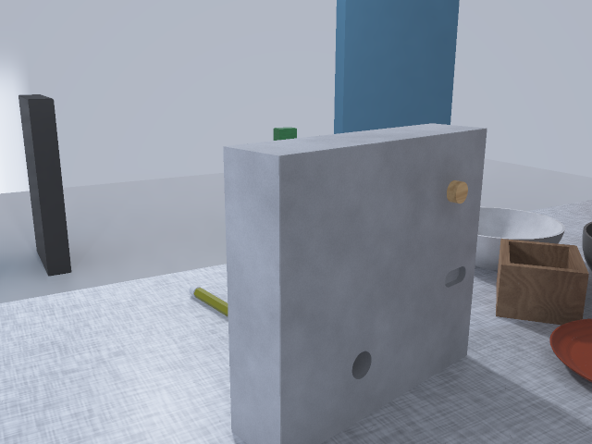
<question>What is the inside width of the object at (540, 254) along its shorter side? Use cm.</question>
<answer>5.6</answer>
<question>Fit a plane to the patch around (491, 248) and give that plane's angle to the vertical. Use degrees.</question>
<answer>22</answer>
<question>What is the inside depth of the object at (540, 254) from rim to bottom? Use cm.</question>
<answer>4.3</answer>
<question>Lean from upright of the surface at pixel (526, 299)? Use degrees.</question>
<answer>0</answer>
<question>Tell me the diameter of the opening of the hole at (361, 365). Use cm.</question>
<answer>1.8</answer>
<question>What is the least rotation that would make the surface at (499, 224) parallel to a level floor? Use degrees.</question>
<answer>62</answer>
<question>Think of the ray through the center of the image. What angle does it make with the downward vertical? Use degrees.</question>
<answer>75</answer>
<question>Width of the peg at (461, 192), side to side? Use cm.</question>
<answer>1.5</answer>
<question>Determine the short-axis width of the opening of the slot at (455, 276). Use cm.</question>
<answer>1.2</answer>
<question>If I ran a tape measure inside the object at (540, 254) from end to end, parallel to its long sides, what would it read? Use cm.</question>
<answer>7.0</answer>
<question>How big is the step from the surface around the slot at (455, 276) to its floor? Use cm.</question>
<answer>0.5</answer>
